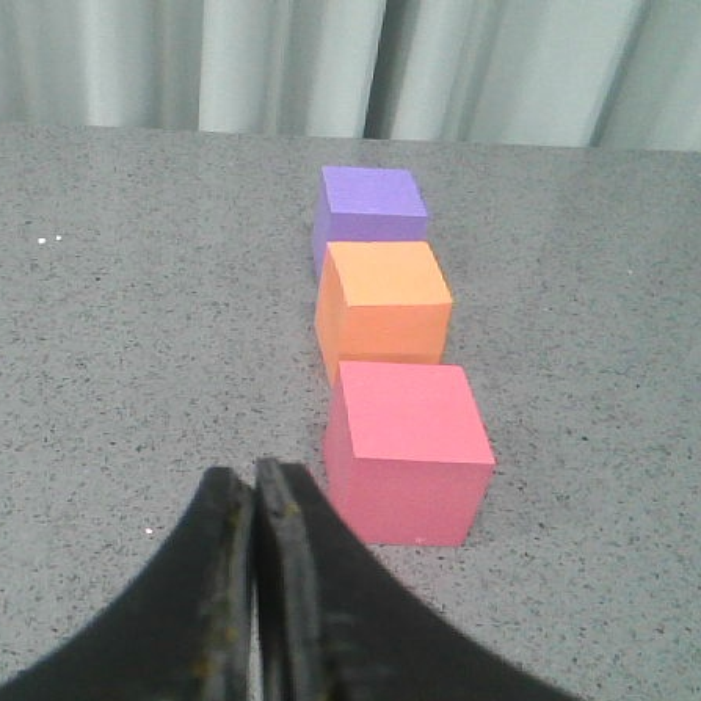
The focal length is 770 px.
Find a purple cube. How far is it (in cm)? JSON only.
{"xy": [364, 203], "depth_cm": 47.6}
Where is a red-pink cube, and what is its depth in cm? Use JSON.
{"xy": [410, 461], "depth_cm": 31.8}
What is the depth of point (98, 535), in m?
0.350
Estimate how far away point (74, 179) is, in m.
0.589
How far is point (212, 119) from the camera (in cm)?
67.5
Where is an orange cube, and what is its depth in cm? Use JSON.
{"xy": [385, 301], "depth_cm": 39.8}
